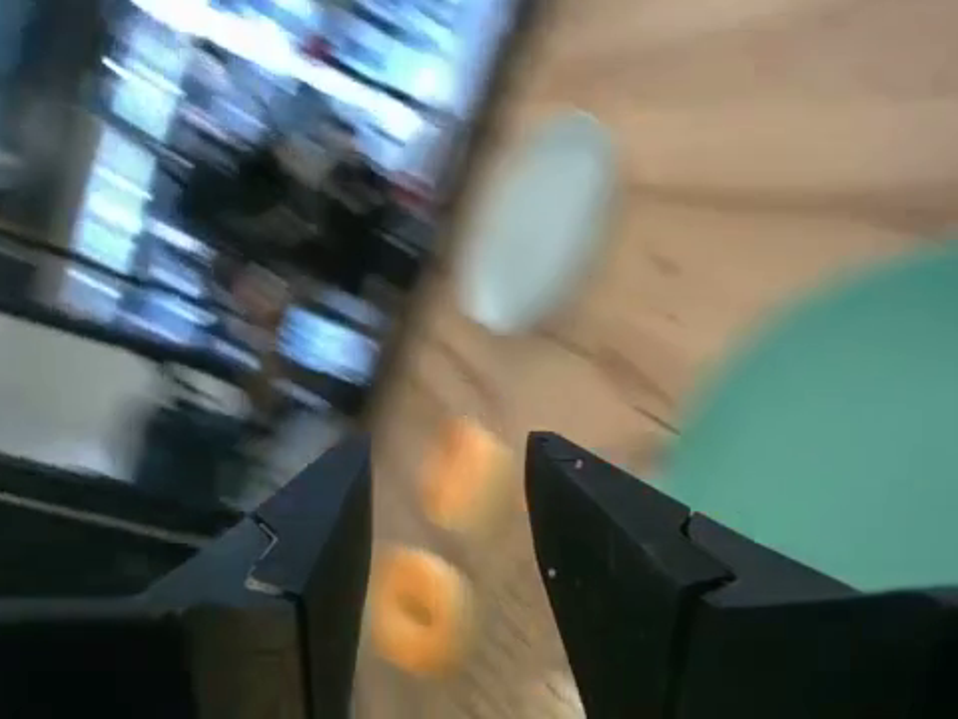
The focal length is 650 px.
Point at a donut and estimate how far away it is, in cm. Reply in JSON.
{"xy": [418, 588], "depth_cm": 46.4}
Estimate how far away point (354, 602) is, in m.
0.084
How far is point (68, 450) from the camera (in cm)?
244.1
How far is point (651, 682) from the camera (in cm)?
6.7
